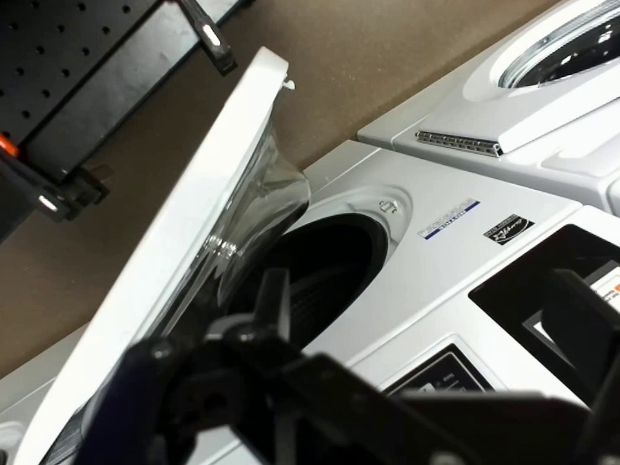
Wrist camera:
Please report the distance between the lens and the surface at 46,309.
roughly 47.5 inches
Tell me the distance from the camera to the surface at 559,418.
roughly 3.5 inches
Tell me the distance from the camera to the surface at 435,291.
roughly 16.9 inches
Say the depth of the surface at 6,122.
roughly 16.3 inches
